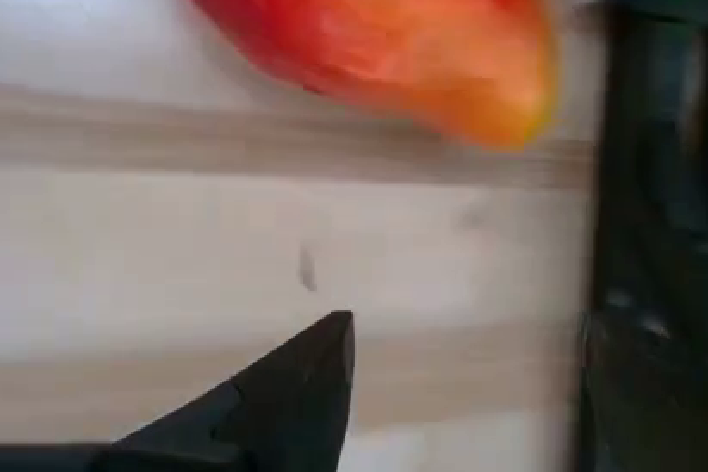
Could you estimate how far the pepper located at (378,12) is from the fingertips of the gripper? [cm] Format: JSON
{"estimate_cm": 8.8}
